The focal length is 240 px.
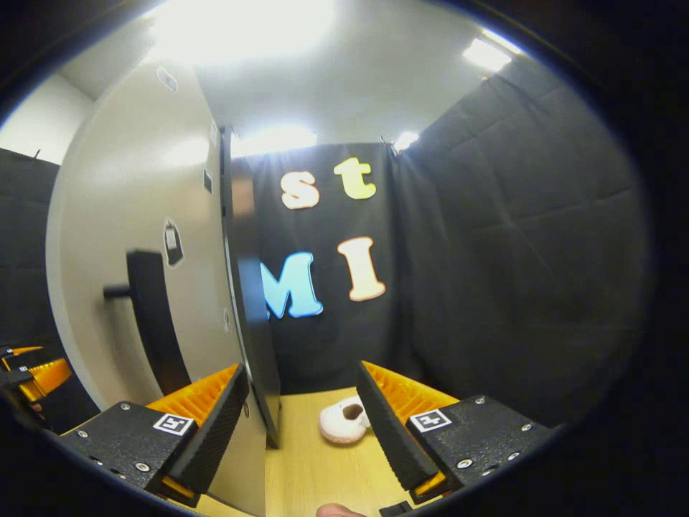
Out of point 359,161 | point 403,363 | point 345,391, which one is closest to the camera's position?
point 345,391

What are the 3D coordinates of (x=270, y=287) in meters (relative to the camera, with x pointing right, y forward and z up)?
(-0.293, 0.870, -0.132)

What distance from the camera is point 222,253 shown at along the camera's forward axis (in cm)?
35.3

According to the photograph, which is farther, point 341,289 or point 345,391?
point 341,289

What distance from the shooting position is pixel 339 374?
0.82 metres

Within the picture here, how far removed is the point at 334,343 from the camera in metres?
0.86

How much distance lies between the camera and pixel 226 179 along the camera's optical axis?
372 mm

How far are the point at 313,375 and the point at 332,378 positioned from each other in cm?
8.2

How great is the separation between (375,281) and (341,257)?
0.18 m

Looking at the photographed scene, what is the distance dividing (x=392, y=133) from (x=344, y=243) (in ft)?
3.30

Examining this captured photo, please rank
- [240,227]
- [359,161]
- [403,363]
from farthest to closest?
[359,161], [403,363], [240,227]

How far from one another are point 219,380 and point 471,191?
2.992 ft

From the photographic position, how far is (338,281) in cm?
93.7

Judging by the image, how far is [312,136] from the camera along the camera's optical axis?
50.13 inches

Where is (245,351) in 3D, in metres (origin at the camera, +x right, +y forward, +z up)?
(-0.177, 0.366, -0.199)

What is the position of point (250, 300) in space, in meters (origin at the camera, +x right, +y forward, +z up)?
(-0.187, 0.427, -0.097)

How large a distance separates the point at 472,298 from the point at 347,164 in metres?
0.93

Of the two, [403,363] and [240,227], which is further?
[403,363]

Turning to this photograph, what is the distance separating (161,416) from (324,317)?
2.798ft

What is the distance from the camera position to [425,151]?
0.92m

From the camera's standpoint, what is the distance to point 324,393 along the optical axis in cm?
69.2

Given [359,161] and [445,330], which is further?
[359,161]

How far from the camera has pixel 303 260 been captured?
91.8 cm
